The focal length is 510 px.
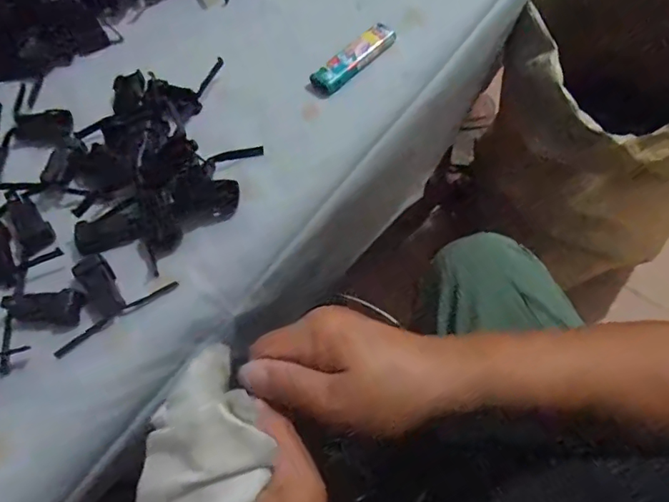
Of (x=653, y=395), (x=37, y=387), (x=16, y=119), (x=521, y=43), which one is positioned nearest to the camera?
(x=653, y=395)

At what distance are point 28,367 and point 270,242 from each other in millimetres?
171

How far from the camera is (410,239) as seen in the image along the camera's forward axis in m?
1.01

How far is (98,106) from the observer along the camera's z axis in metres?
0.40

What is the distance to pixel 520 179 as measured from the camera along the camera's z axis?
32.22 inches

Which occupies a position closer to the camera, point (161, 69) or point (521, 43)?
point (161, 69)

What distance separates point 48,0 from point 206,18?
0.14 m

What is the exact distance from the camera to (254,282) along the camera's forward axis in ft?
1.15

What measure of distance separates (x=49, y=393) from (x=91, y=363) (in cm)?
2.9

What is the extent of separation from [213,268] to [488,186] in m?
0.66

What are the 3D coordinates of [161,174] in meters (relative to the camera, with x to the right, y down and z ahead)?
(-0.121, -0.054, 0.356)

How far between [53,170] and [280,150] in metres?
0.17

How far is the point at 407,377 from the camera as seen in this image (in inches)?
9.75

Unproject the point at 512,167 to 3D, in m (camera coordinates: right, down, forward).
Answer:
(0.288, -0.135, 0.822)

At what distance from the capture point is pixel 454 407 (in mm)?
251

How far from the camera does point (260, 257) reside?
1.171 ft

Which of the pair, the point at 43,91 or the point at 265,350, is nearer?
the point at 265,350

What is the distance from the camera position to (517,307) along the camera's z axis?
1.405 feet

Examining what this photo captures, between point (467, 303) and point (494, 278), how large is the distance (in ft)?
0.10

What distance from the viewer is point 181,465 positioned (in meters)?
0.21

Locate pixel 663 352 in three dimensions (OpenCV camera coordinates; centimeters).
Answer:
(16.4, 5.1, 25.3)

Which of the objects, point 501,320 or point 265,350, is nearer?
point 265,350

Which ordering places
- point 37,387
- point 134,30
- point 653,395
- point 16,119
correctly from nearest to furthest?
point 653,395 → point 37,387 → point 16,119 → point 134,30
